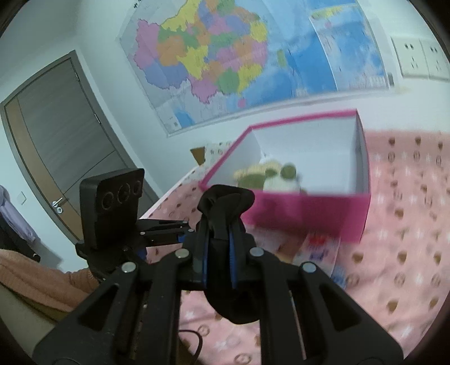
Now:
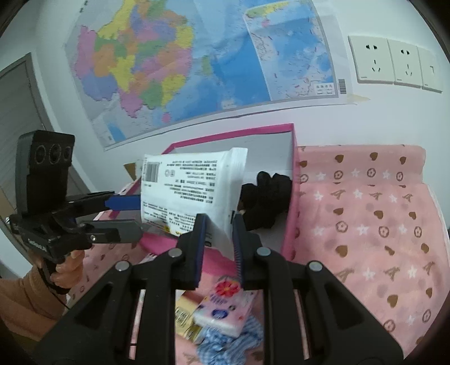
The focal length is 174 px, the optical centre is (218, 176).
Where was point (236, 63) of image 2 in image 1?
[307, 57]
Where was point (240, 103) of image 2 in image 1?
[311, 91]
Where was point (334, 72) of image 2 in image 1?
[384, 67]
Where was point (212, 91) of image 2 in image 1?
[287, 80]
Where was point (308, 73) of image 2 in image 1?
[365, 68]
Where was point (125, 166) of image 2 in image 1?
[192, 150]
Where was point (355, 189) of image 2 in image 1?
[405, 169]
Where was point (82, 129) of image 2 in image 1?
[142, 117]
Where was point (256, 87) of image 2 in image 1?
[324, 78]
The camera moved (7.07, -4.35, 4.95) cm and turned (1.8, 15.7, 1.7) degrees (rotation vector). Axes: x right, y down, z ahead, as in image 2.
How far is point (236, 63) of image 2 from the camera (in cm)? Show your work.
Same point in image 1: (307, 57)
Lens distortion: too large to triangulate
Depth by eye ≈ 27.4 cm
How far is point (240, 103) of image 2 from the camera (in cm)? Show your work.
Same point in image 1: (311, 91)
Lens distortion: too large to triangulate
Depth by eye ≈ 32.7 cm
